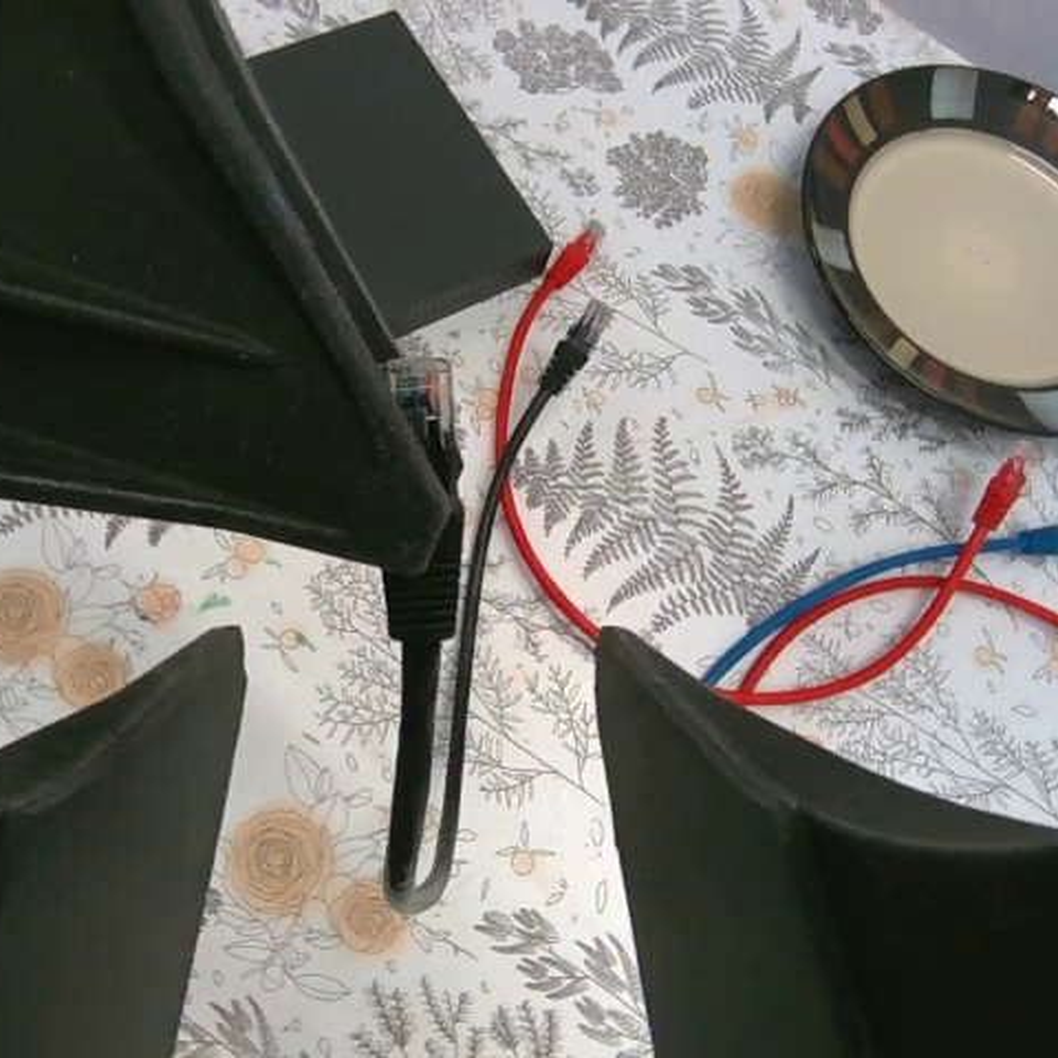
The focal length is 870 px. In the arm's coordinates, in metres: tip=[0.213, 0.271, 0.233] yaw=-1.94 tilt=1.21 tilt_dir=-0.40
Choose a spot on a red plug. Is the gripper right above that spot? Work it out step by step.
Red plug: pixel (1006, 486)
Spot straight below the gripper: (418, 650)
Offset right in the image: about 0.281 m
Offset up in the image: about 0.121 m
Image right, in the arm's axes = (cos(yaw), sin(yaw)) = (cos(-1.94), sin(-1.94)) = (-0.361, -0.933)
Image up, in the arm's axes = (-sin(yaw), cos(yaw)) = (0.933, -0.361)
Move = offset right * image right + offset up * image up = 0.281 * (-0.361, -0.933) + 0.121 * (0.933, -0.361) = (0.011, -0.306) m
New position = tip + move = (0.213, 0.271) + (0.011, -0.306) = (0.224, -0.035) m
Length of the move = sqrt(0.011^2 + (-0.306)^2) = 0.306 m
Lined up (within 0.02 m)? 0.306 >= 0.02, so no
